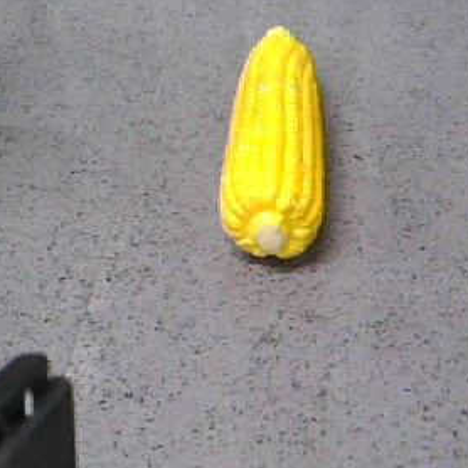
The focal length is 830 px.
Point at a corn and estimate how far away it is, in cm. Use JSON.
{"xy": [275, 143], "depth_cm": 39.1}
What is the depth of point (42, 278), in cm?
39.2
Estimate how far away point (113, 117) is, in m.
0.488
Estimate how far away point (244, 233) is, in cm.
37.8
